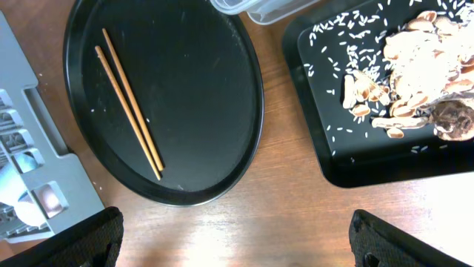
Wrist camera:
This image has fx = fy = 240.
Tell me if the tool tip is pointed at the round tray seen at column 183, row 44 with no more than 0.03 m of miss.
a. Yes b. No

b. No

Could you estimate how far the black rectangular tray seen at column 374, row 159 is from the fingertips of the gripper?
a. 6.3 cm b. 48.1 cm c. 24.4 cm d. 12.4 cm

c. 24.4 cm

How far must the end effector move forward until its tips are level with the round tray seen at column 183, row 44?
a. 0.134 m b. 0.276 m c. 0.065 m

b. 0.276 m

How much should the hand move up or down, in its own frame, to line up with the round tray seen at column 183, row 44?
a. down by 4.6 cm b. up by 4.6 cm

b. up by 4.6 cm

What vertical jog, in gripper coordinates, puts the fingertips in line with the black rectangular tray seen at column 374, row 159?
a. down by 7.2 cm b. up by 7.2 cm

a. down by 7.2 cm

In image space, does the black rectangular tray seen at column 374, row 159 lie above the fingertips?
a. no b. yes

b. yes

